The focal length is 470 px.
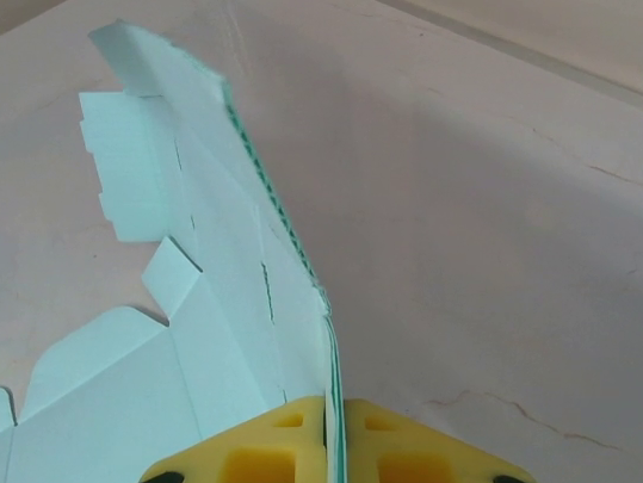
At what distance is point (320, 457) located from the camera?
6.7 centimetres

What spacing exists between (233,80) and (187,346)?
0.834 feet

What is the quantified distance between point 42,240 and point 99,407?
15.2 cm

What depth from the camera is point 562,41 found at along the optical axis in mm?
375

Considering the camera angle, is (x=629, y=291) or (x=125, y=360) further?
(x=125, y=360)

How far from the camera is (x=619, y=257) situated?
0.265 metres

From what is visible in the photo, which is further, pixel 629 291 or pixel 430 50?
pixel 430 50

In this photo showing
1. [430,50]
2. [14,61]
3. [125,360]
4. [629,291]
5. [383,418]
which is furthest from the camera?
[14,61]

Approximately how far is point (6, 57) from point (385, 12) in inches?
16.26

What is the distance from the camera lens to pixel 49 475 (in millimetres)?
247

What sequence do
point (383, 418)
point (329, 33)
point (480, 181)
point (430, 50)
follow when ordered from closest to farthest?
1. point (383, 418)
2. point (480, 181)
3. point (430, 50)
4. point (329, 33)

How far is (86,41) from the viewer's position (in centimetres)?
51.4

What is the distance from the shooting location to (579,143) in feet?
1.042

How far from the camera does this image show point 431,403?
0.777ft

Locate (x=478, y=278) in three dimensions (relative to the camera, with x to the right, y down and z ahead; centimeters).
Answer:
(9.2, 2.2, 27.3)

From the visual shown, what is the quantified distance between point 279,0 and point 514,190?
33.5 centimetres

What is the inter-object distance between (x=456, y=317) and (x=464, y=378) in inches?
1.38

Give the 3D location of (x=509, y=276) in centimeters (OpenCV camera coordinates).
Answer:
(11.0, 2.0, 27.0)

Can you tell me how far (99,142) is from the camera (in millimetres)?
261

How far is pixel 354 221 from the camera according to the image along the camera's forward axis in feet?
1.024

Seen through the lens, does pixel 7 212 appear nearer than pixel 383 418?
No

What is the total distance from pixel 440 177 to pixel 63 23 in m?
0.484

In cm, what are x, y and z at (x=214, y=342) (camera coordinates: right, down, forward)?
(-6.2, 5.9, 27.2)
